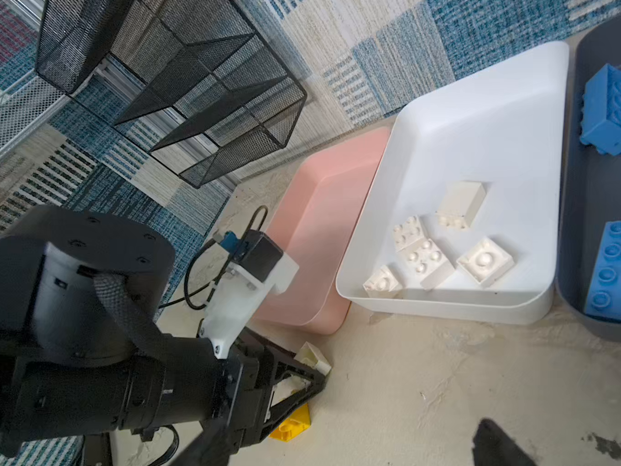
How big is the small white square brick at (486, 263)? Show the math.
Actual size ≈ 3.3 cm
Endpoints: (473, 247), (499, 278)
Apparent size = √((499 - 473)² + (278 - 247)²) = 40 px
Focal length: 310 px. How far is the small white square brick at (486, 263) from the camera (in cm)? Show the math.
Depth = focal length · actual size / apparent size = 310 · 3.3 / 40 = 25.6 cm
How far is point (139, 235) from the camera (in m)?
0.18
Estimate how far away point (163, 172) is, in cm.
74.8
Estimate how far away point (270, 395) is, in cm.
23.2
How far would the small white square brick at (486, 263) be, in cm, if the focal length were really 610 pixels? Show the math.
Depth = focal length · actual size / apparent size = 610 · 3.3 / 40 = 50.3 cm
